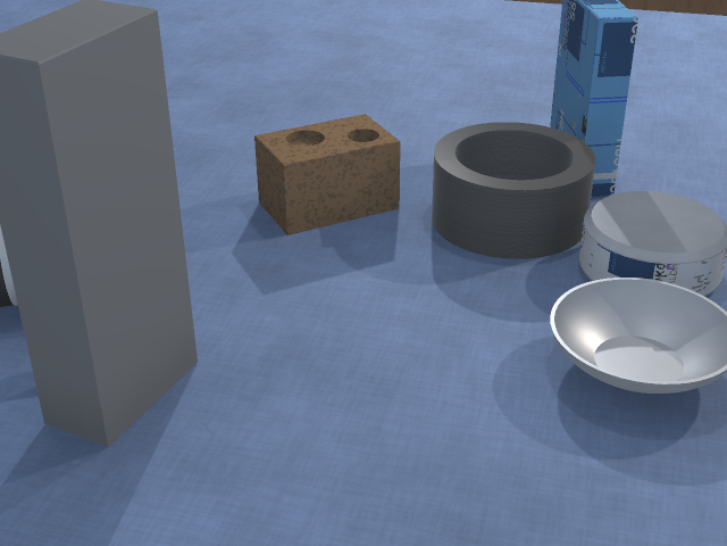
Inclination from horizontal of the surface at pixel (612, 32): 90 deg
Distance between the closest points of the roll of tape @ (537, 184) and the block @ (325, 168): 23 millimeters
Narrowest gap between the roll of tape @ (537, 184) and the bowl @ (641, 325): 71 millimeters
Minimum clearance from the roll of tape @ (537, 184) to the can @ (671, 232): 8 millimeters
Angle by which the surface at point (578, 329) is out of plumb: 53 deg
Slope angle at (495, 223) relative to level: 90 deg
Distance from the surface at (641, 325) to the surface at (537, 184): 110 millimeters
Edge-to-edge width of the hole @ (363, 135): 22 millimeters
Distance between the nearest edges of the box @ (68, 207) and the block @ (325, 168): 141 millimeters
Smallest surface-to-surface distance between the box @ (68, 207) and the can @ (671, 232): 237 millimeters
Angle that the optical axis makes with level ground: 32 deg
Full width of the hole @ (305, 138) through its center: 26 millimeters
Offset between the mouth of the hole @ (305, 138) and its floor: 6 millimeters
